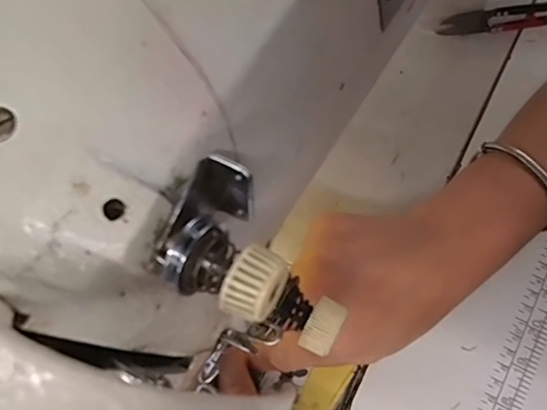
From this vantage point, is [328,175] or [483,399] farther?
[328,175]

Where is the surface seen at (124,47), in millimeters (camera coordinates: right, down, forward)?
(-30, -32, 108)

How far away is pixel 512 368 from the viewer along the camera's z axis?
26.9 cm

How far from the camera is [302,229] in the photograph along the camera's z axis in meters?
0.320

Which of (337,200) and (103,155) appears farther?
(337,200)

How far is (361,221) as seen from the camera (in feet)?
0.823

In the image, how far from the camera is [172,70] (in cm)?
10.7

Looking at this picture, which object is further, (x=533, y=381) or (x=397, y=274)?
(x=533, y=381)

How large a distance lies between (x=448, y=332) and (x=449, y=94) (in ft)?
0.552

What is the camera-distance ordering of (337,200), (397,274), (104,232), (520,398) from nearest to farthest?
(104,232) → (397,274) → (520,398) → (337,200)

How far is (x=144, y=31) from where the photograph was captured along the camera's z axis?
10.9cm

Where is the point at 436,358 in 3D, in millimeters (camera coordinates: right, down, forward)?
(100, 94, 279)

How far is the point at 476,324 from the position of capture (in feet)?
0.922

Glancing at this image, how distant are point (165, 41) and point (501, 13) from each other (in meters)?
0.298

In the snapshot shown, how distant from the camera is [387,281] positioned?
0.232 metres

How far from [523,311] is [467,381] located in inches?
2.23

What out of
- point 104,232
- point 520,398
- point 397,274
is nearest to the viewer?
point 104,232

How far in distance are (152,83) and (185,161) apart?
0.056ft

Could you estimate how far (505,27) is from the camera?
1.098ft

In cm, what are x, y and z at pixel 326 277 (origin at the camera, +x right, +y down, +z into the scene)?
(2.7, 3.6, 23.6)

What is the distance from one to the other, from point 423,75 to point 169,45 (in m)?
0.270

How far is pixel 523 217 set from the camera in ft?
0.772
